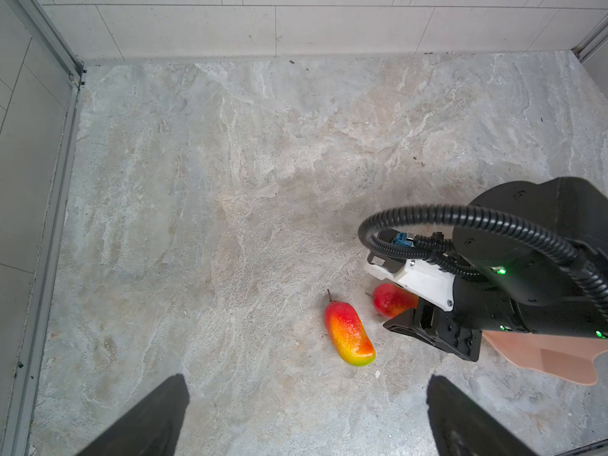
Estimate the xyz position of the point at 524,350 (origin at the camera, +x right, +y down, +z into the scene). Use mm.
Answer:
(295, 152, 330)

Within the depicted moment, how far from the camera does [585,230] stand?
12.5 centimetres

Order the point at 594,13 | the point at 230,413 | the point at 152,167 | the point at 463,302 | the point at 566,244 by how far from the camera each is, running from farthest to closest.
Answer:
the point at 594,13, the point at 152,167, the point at 230,413, the point at 463,302, the point at 566,244

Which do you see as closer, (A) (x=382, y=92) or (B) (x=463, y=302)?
(B) (x=463, y=302)

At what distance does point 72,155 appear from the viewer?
16.59 inches

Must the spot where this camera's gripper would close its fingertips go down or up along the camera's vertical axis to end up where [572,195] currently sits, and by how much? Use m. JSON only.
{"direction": "up", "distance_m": 0.070}

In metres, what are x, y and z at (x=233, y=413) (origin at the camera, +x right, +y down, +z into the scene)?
(-0.086, 0.211, 0.307)

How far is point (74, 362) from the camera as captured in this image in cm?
31.8

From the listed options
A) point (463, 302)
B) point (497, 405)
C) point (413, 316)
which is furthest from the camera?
point (497, 405)

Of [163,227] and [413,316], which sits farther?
[163,227]

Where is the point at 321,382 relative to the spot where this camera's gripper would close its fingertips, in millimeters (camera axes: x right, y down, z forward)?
(22, 134, 233)

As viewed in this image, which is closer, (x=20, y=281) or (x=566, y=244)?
(x=566, y=244)

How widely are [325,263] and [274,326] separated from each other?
0.357 feet

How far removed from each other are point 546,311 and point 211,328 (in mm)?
342

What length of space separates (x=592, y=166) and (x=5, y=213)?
1005 millimetres

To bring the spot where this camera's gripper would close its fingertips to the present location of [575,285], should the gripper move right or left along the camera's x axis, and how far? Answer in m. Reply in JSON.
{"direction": "right", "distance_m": 0.147}

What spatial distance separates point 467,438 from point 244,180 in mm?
400

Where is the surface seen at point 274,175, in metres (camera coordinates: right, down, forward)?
(-0.049, -0.081, 0.429)

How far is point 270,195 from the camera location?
0.414m

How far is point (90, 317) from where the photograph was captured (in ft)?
1.105

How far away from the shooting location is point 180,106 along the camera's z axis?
0.469 m

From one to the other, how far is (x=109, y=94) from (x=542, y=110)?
870 millimetres

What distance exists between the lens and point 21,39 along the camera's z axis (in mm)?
407

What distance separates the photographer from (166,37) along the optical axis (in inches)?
19.12

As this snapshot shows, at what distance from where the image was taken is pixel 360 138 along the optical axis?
473 millimetres

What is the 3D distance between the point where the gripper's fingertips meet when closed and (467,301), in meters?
0.184

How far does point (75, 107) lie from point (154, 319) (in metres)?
0.384
